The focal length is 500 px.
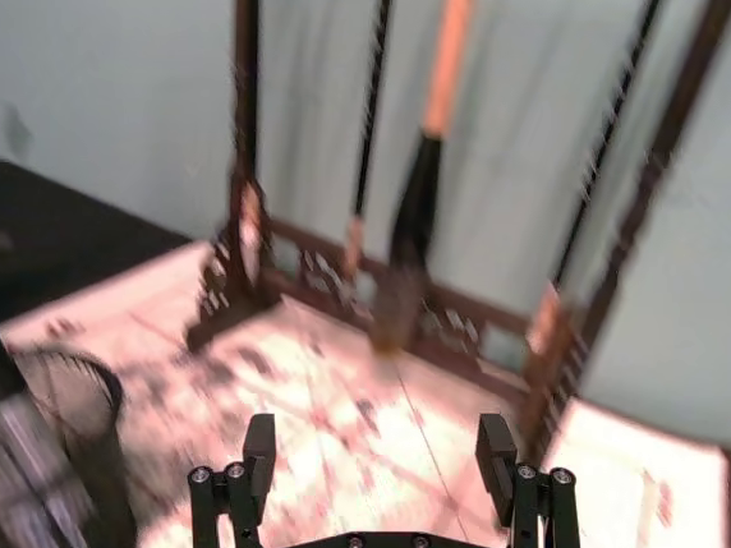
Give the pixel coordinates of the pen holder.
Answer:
[37,477]

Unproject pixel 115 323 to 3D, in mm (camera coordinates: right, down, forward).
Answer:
(-224, 45, 443)

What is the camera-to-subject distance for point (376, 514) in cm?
31.4

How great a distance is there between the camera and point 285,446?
34.8 centimetres

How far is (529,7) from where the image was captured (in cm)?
32.5

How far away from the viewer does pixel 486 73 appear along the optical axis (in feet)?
1.15

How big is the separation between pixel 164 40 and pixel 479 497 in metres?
0.51

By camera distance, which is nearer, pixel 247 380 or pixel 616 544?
pixel 616 544

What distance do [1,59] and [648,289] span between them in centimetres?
79.9

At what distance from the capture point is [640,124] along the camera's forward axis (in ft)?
1.03

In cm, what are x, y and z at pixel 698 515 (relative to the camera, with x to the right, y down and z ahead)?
(21.7, 15.8, 32.9)

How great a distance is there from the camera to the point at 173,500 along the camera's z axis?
30.8 centimetres

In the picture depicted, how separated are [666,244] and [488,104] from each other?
0.497ft

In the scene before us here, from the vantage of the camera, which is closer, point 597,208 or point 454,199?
point 597,208

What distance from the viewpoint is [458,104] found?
36.6 cm

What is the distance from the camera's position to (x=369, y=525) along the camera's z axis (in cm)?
30.7

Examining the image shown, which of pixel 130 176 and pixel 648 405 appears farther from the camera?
pixel 130 176

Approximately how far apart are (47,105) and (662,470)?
0.77 meters
